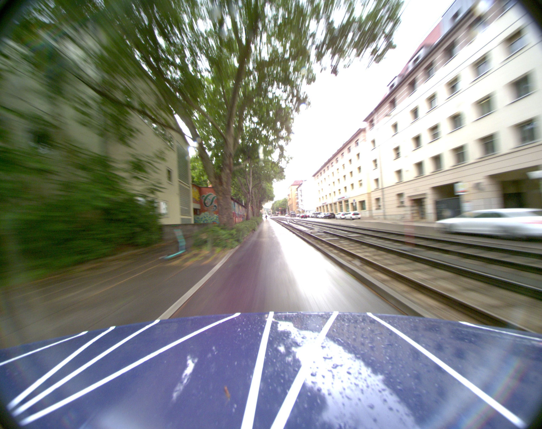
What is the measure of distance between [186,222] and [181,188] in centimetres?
330

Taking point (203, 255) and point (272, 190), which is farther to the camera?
point (272, 190)

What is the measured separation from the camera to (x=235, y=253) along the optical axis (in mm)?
8386

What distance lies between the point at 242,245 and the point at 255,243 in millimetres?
971

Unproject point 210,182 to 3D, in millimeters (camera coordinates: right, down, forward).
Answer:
(-3397, -1865, 10467)

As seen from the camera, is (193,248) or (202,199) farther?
(202,199)

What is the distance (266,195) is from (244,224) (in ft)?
153

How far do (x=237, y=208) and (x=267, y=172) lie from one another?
9.93m

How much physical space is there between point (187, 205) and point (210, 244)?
42.6 feet

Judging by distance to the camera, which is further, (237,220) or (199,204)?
(237,220)

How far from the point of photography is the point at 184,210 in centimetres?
1865

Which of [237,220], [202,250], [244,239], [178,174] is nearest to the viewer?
[202,250]

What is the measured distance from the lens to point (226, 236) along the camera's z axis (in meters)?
9.56

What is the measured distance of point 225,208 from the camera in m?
10.6

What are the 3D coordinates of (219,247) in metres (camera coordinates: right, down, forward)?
(-2.32, 1.34, 8.30)

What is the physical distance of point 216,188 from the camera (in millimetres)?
10509

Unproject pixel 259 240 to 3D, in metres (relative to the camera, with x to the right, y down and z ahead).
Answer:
(-0.81, 1.57, 12.44)

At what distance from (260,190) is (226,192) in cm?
4590

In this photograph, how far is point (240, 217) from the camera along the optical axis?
4489cm

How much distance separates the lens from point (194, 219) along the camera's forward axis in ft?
81.6

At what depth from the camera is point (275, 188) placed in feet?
255

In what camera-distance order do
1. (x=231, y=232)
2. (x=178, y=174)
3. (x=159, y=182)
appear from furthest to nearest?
(x=178, y=174), (x=159, y=182), (x=231, y=232)

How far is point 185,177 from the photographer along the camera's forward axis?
64.8ft
